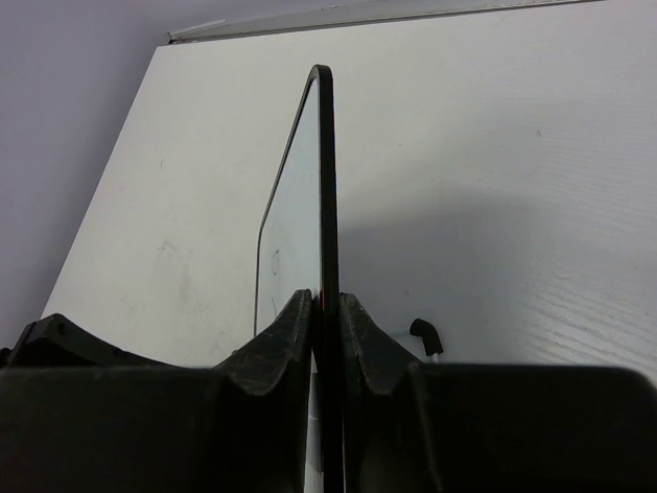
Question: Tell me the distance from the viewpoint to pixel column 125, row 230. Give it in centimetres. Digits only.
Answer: 57.2

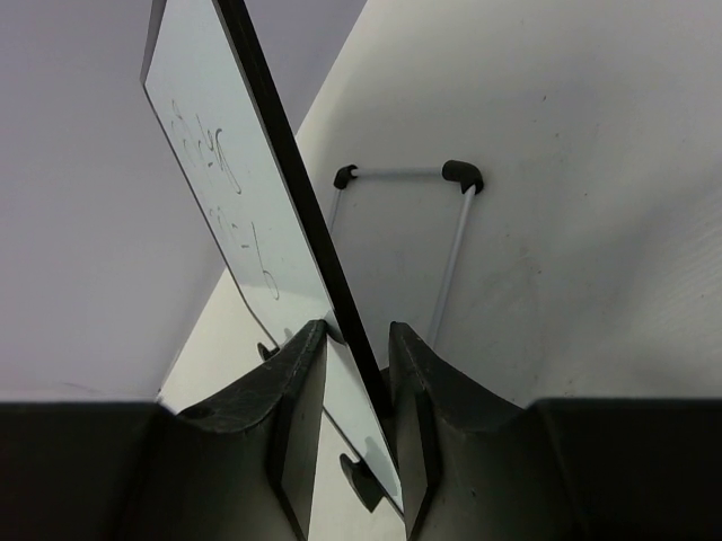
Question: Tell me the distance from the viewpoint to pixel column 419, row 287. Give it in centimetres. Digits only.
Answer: 23.6

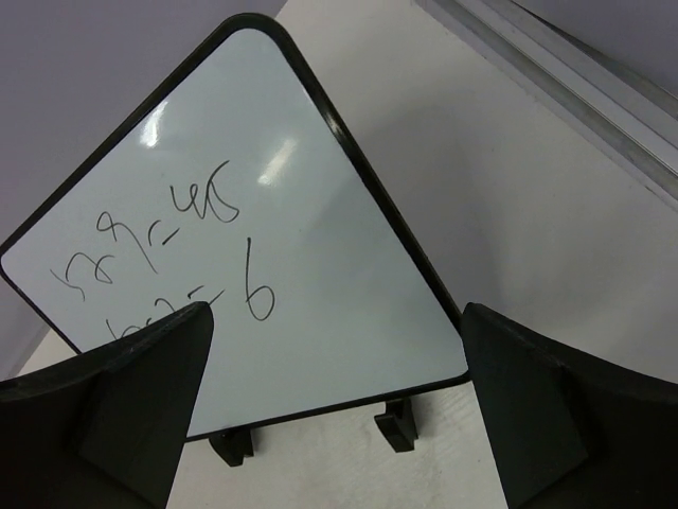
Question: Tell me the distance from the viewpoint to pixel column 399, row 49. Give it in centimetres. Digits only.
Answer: 31.0

